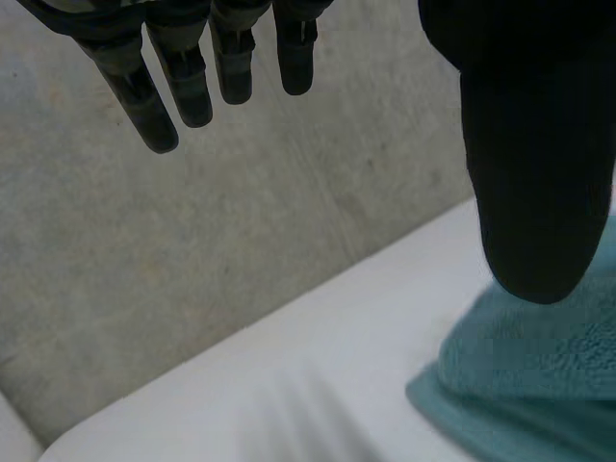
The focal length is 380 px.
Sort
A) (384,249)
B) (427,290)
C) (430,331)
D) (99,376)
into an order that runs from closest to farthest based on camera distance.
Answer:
(430,331) → (427,290) → (99,376) → (384,249)

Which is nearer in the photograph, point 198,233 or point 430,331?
point 430,331

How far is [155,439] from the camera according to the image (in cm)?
44.5

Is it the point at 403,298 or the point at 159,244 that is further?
the point at 159,244

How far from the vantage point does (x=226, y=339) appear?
62.9cm

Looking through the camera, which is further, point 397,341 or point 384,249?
point 384,249

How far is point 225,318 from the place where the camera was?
629 mm

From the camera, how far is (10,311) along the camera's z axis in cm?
53.9

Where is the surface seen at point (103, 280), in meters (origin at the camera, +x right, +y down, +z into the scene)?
(-0.312, 0.071, 0.571)

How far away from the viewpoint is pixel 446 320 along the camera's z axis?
1.319ft

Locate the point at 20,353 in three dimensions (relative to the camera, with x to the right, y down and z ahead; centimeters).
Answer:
(-42.1, 17.5, 54.7)

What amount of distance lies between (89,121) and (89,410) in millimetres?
439

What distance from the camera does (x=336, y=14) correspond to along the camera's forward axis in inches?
25.08

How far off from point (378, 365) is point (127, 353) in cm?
41.4

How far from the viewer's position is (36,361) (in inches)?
21.81

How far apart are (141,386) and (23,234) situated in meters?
0.29

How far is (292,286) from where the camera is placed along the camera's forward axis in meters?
0.66

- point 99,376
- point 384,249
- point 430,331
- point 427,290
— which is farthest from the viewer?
point 384,249

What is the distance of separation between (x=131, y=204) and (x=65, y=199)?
0.290 ft

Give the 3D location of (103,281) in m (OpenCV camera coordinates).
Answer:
(-0.312, 0.072, 0.571)

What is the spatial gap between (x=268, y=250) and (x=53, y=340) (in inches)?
13.70

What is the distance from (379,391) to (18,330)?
52.4 cm

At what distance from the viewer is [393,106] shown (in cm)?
68.2
